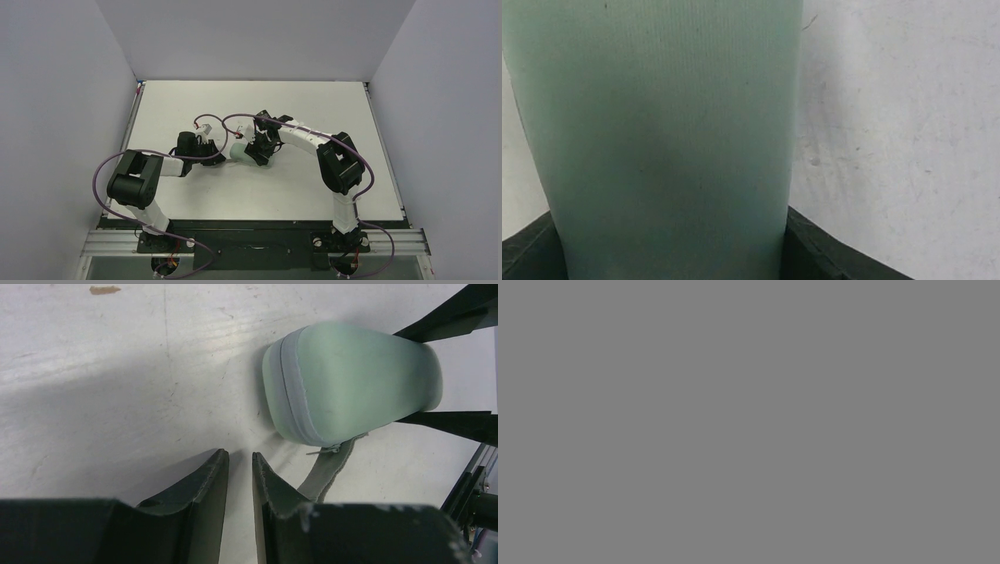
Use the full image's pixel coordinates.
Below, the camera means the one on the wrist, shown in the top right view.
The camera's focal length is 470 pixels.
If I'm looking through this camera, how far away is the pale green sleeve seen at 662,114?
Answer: About 3.7 inches.
